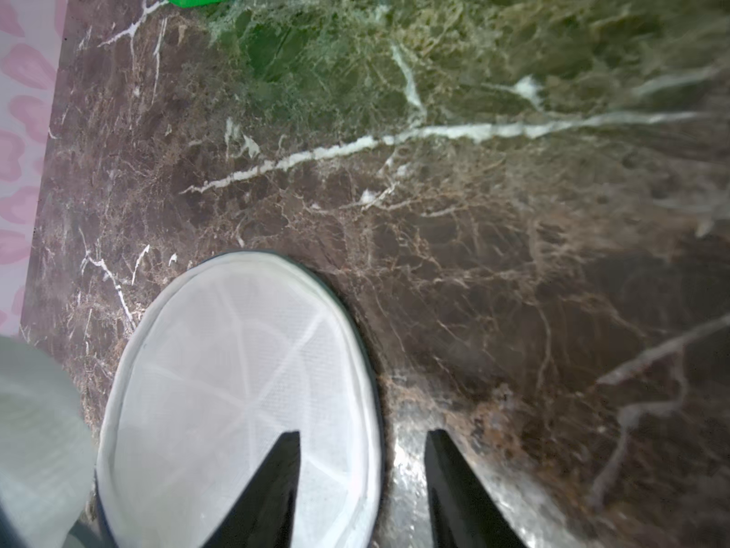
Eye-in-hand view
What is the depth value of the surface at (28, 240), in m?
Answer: 0.48
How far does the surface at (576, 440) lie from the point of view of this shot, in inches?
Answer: 4
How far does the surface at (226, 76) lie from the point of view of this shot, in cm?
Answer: 21
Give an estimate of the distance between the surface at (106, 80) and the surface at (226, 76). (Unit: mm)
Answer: 236
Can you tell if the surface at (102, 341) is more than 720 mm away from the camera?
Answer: No
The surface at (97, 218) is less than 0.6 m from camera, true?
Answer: Yes
